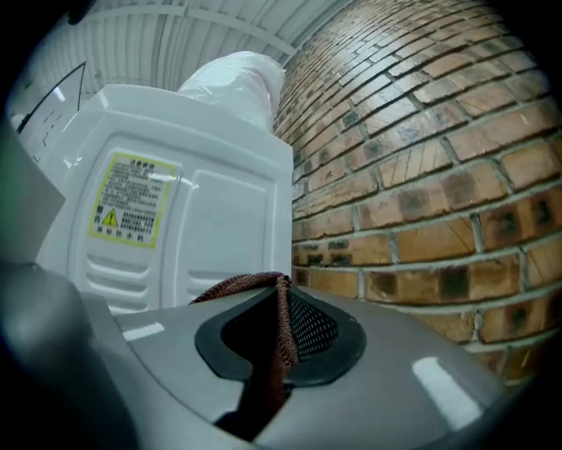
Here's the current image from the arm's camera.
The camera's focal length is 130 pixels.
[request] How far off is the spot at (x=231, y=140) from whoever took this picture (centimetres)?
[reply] 12.3 centimetres
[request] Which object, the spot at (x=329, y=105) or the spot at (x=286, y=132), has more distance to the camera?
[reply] The spot at (x=286, y=132)
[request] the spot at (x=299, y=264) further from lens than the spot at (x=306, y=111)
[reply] Nope
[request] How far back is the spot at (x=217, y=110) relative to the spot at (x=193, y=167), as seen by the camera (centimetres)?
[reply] 2.1 centimetres
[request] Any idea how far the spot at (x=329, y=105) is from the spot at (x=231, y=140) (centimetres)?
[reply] 38.1 centimetres
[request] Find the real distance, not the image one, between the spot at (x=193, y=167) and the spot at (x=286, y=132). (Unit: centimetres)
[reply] 54.4 centimetres
